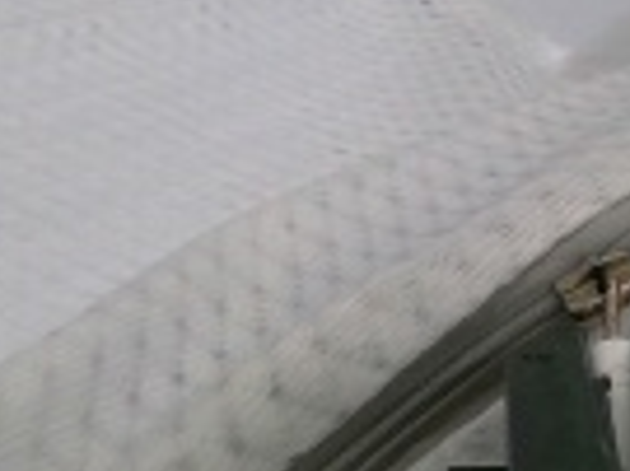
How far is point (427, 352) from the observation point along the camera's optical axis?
4.36 inches

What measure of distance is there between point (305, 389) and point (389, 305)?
0.013 metres

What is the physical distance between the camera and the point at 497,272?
0.353ft

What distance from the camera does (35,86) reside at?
24.8 centimetres

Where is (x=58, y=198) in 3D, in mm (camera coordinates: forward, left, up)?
(219, 50, 7)

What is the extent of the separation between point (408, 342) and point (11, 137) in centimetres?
14.5

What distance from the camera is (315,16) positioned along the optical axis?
0.953 ft

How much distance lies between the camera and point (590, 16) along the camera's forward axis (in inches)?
12.54

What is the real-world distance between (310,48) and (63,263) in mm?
101

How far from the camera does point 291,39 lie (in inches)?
10.99

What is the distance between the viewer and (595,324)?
11.4 centimetres

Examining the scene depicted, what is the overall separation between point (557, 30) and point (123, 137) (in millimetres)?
141

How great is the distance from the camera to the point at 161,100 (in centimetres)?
25.0

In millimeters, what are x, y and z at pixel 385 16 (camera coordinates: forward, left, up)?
(296, -21, 61)

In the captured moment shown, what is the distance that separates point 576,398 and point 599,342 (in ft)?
0.054

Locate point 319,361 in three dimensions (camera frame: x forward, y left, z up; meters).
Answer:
(0.114, -0.001, -0.014)

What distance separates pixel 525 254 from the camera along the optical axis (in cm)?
10.7
